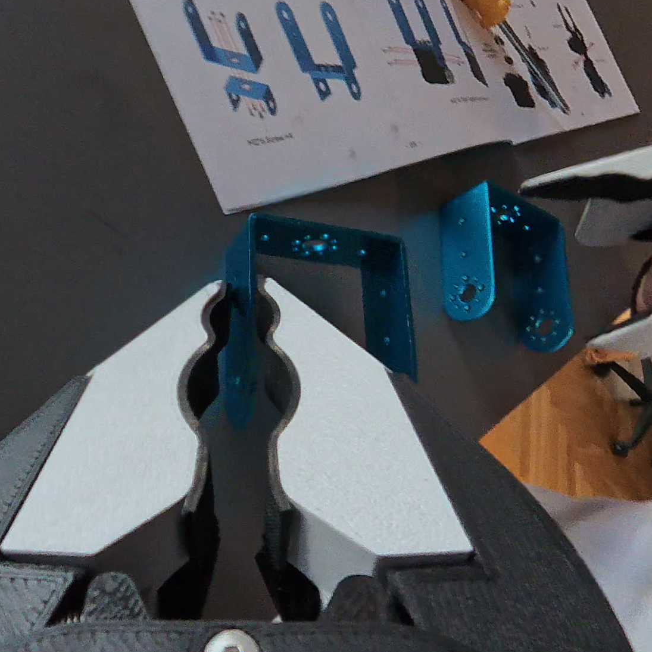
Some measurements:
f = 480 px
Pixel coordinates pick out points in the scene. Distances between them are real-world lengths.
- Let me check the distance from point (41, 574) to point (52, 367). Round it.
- 0.08 m
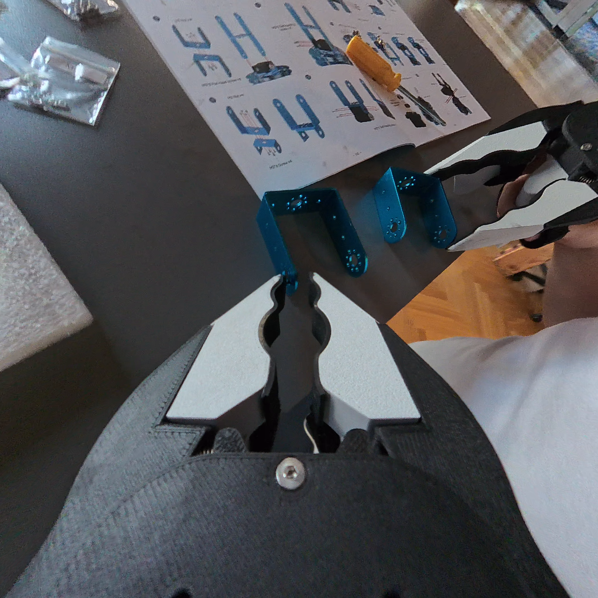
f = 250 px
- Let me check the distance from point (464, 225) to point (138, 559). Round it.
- 0.32 m
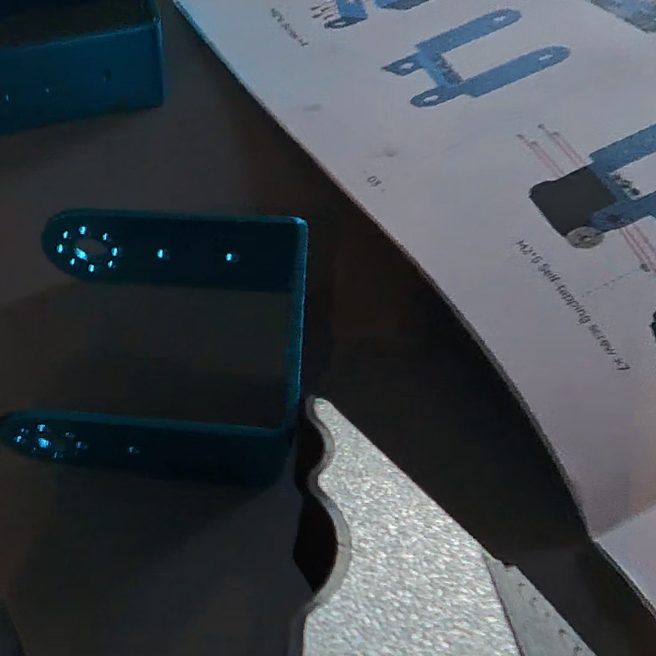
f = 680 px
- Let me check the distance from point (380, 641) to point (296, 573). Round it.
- 0.07 m
